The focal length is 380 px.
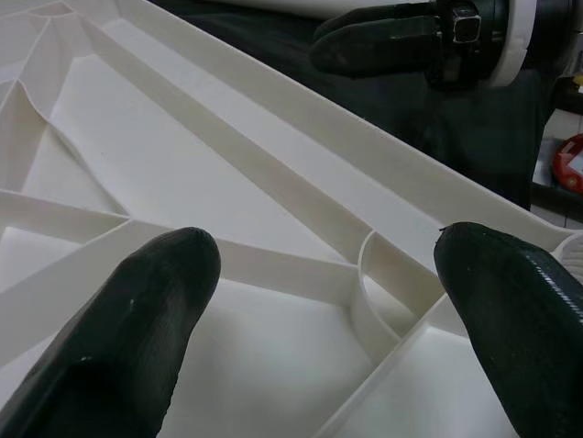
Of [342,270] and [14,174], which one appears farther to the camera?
[14,174]

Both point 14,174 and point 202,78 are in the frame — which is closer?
point 14,174

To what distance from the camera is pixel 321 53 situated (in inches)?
7.90

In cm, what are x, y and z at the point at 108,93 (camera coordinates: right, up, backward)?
(-12.1, 8.3, -24.6)

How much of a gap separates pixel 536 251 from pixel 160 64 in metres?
0.26

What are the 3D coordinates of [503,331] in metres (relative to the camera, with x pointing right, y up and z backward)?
(0.042, -0.022, -0.073)

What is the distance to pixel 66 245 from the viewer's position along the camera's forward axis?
0.16 metres

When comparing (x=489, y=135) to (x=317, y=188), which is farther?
(x=489, y=135)

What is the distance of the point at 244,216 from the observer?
0.18 meters

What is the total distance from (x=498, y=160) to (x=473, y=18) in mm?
77

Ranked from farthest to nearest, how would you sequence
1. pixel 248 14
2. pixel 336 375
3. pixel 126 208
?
pixel 248 14
pixel 126 208
pixel 336 375

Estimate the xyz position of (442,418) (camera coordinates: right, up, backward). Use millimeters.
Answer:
(48, -64, -118)

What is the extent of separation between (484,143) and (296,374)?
0.568 ft

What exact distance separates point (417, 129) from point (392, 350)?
0.457 feet

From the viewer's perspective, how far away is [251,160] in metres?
0.19

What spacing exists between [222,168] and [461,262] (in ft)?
0.47

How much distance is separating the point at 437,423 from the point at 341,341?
0.135ft

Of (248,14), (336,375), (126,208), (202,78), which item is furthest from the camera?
(248,14)

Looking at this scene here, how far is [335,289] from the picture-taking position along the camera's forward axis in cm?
14.6

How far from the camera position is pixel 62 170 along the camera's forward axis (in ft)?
0.65

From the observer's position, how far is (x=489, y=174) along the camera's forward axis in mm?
199

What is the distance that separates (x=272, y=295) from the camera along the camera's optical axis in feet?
0.51

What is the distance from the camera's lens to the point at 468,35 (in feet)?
0.60
